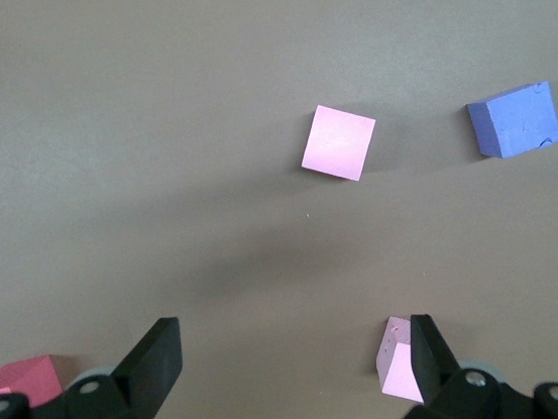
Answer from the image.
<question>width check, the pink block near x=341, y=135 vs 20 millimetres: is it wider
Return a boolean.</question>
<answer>True</answer>
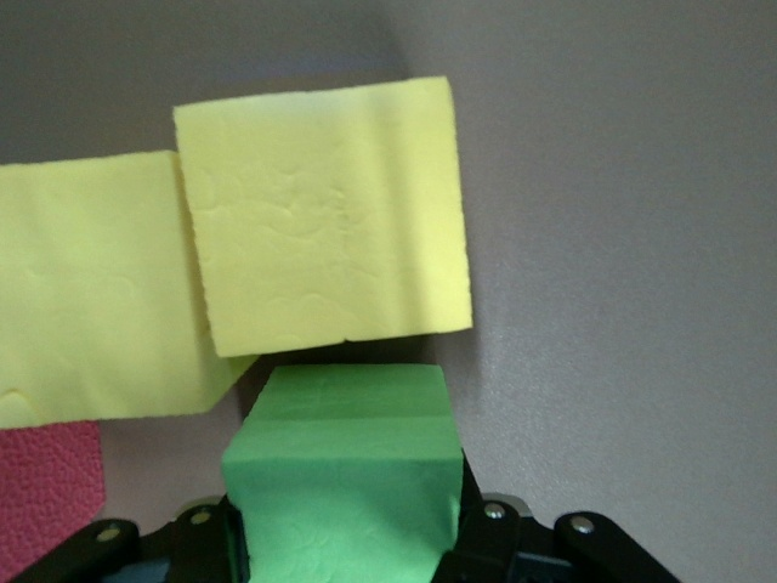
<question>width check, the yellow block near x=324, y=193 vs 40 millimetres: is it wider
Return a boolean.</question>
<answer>True</answer>
